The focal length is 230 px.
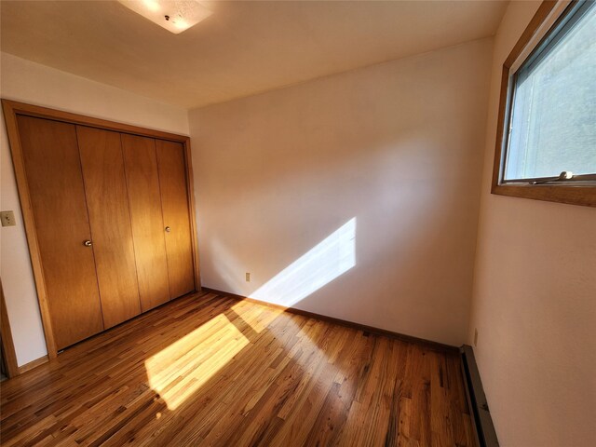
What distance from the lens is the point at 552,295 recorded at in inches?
30.5

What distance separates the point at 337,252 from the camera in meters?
2.30

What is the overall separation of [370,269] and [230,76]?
85.1 inches

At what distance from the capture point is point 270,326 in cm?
241

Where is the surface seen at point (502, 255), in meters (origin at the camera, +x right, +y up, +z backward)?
(1.09, -0.17, -1.25)

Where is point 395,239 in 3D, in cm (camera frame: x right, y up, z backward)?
(84, -14, -203)

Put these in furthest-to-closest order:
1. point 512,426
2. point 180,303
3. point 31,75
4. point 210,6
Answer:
point 180,303
point 31,75
point 210,6
point 512,426

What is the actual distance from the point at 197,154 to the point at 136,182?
79 centimetres

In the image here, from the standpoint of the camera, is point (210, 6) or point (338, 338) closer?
point (210, 6)

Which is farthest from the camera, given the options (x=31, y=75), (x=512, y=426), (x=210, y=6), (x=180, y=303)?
(x=180, y=303)

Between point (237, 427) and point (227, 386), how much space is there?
0.32 m

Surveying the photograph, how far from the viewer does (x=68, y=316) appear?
6.84ft

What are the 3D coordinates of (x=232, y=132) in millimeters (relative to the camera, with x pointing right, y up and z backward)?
(-757, 1047, -2701)

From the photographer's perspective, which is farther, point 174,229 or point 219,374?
point 174,229

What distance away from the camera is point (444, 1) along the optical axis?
1.29 m

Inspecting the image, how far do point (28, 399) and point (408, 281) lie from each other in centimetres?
292

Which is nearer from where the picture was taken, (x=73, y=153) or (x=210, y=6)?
(x=210, y=6)

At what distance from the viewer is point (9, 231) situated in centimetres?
174

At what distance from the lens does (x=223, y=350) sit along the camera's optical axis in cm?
205

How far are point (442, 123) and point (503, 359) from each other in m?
1.56

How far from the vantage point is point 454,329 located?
1924 mm

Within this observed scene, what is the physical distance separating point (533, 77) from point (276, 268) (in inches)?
94.8

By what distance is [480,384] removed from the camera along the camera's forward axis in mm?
1501
